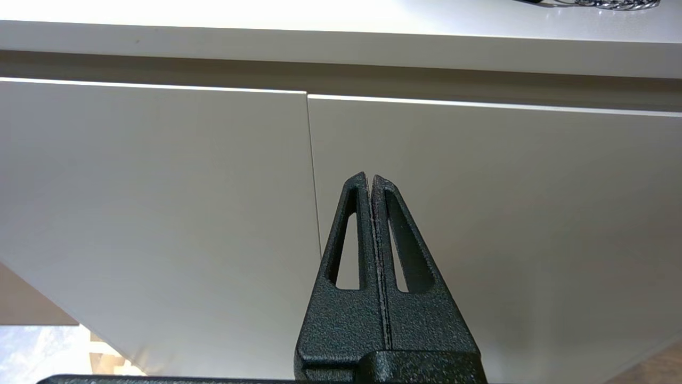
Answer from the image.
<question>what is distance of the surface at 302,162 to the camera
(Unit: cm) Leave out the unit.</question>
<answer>33.4</answer>
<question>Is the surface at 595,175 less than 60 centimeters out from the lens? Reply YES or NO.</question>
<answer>YES.</answer>
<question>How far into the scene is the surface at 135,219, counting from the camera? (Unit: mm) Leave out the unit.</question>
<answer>432</answer>
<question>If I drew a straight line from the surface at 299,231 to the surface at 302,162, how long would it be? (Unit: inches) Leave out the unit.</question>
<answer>4.1</answer>
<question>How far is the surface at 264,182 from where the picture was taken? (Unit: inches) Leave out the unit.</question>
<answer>14.1</answer>
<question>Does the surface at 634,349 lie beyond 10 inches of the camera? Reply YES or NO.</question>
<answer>YES.</answer>
